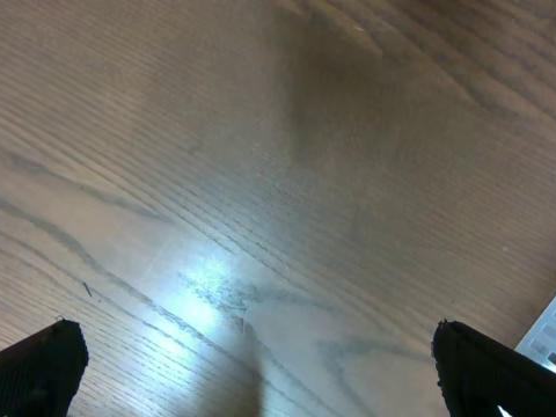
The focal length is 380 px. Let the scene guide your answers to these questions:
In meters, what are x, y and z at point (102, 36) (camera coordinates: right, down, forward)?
(-0.134, -0.131, 0.277)

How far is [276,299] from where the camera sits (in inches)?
11.76

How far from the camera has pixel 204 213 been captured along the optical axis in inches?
11.48

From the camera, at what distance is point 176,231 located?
294mm

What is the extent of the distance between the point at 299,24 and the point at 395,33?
0.07 metres

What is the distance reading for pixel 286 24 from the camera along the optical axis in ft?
0.90

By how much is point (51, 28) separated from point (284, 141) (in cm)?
20.0

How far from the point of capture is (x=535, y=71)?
27.4cm

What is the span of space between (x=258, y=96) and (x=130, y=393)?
0.880ft

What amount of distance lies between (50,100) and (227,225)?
17.1cm

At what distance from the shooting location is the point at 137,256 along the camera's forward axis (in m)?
0.30

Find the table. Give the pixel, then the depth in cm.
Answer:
(229, 174), 28.8 cm

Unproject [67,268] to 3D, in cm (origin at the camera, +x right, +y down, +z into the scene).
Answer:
(-17.4, 4.9, 30.0)

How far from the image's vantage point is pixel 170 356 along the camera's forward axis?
1.008 feet

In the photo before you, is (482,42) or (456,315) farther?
(456,315)

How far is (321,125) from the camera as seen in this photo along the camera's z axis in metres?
0.28

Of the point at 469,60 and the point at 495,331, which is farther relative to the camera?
the point at 495,331
